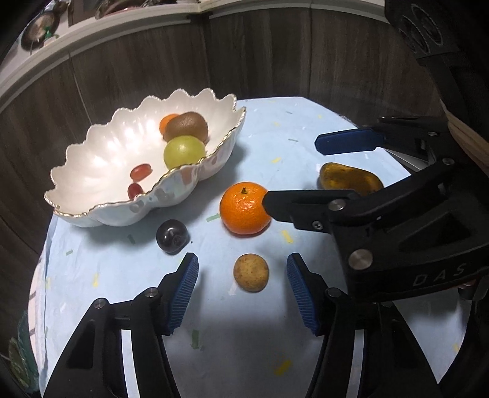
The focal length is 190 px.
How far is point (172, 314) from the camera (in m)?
0.07
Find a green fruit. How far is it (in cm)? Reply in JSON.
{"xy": [183, 150], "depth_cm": 18.1}
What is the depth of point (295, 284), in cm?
9.7
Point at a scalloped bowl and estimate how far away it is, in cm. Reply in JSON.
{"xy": [195, 177], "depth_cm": 15.2}
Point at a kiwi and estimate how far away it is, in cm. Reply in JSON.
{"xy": [186, 126], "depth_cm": 21.8}
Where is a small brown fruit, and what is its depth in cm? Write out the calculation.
Location: (251, 272)
Endpoints: (233, 273), (269, 273)
Span in pixels = 269 - 233 = 36 px
Physical span ≈ 2.5 cm
Depth = focal length × physical span / span in pixels = 190 × 2.5 / 36 = 13.2 cm
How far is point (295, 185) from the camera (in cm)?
20.2
